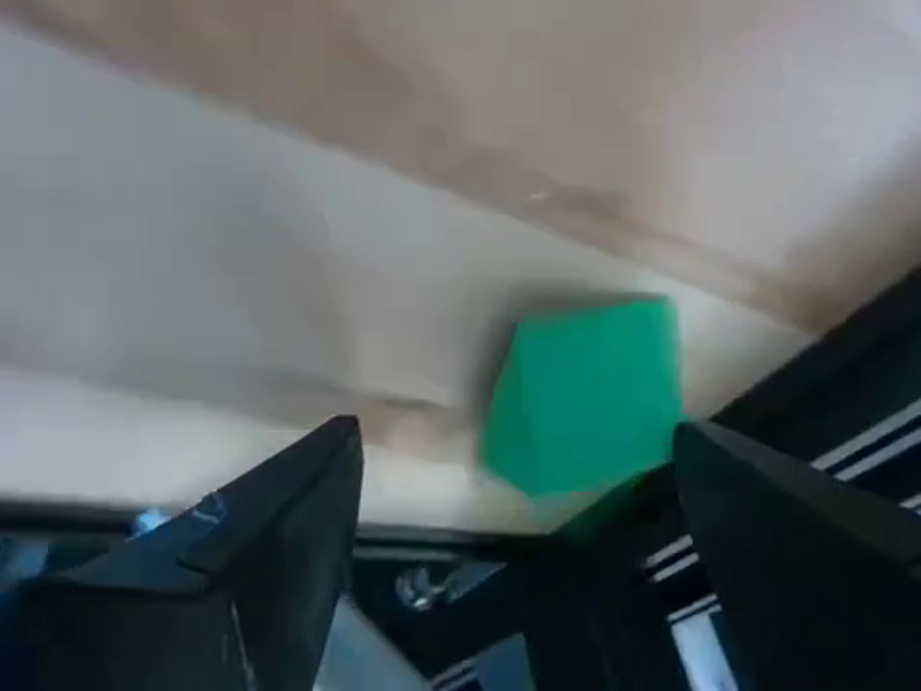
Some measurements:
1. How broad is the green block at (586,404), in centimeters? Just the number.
3.6
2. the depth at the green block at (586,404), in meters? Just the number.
0.114
